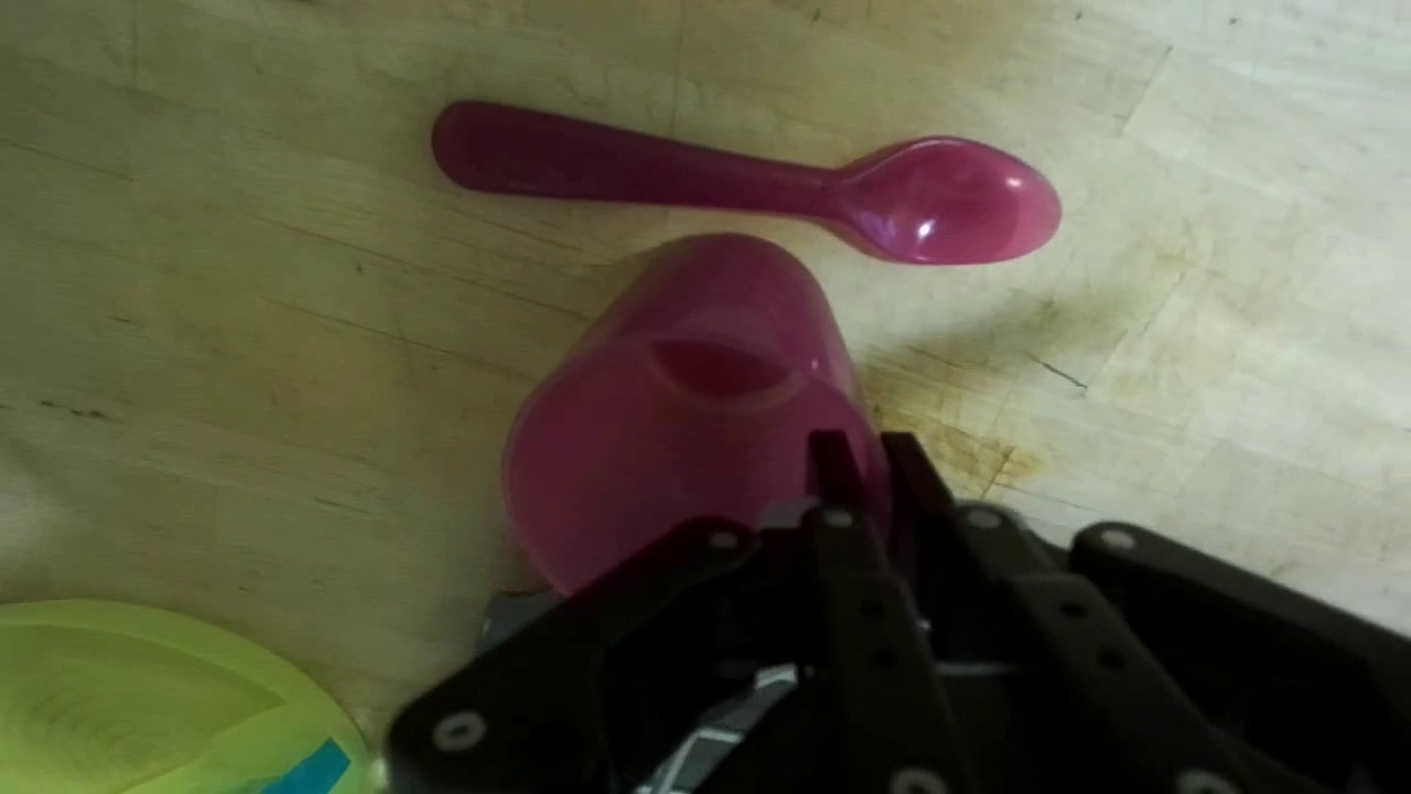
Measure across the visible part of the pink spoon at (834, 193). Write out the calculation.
Actual span ≈ 16.3 cm
Endpoints: (437, 163), (1061, 211)
Span in pixels = √((1061 - 437)² + (211 - 163)²) = 626 px
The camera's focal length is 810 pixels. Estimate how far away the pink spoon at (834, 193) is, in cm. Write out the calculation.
Distance from the camera = focal length · actual span / span in pixels = 810 · 16.3 / 626 = 21.1 cm
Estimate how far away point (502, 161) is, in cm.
20.4
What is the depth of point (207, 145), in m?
0.204
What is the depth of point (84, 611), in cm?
26.6
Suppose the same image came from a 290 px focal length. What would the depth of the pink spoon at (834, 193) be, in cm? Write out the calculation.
Distance from the camera = focal length · actual span / span in pixels = 290 · 16.3 / 626 = 7.6 cm
